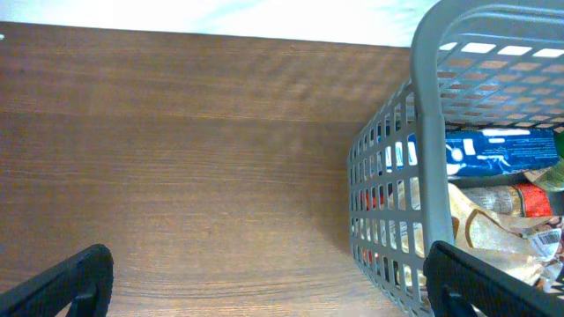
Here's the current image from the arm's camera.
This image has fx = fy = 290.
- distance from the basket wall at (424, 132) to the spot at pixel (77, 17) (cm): 53
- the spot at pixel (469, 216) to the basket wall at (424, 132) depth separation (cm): 19
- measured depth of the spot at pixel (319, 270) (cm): 43
